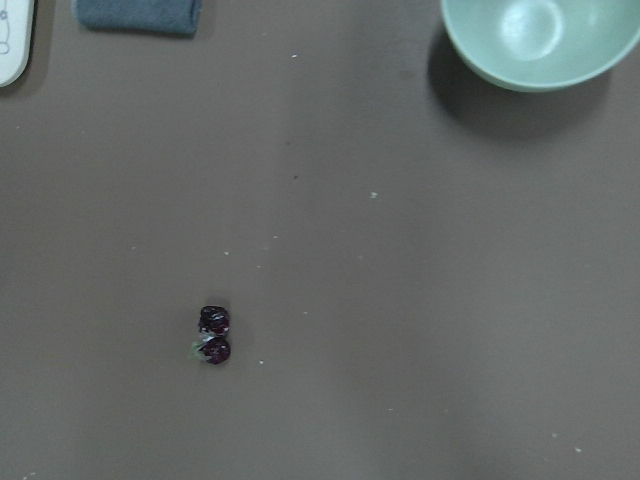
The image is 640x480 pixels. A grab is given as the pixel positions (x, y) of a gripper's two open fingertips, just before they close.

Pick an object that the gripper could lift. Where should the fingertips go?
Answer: [[185, 332], [241, 334]]

